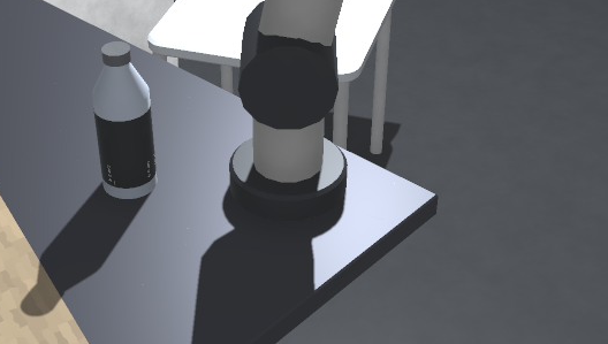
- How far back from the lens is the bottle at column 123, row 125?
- The bottle at column 123, row 125 sits about 1129 millimetres away.
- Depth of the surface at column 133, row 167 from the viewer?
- I'd estimate 1164 millimetres.
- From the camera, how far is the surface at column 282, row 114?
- Around 1087 millimetres.
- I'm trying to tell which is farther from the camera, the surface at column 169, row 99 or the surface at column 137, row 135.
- The surface at column 169, row 99, by depth.
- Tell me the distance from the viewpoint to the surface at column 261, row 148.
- The camera is 1148 millimetres from the surface at column 261, row 148.
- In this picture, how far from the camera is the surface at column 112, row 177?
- Approximately 1174 millimetres.
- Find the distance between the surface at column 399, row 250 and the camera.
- It's roughly 2343 millimetres from the lens.
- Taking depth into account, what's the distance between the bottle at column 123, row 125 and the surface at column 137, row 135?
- About 21 millimetres.
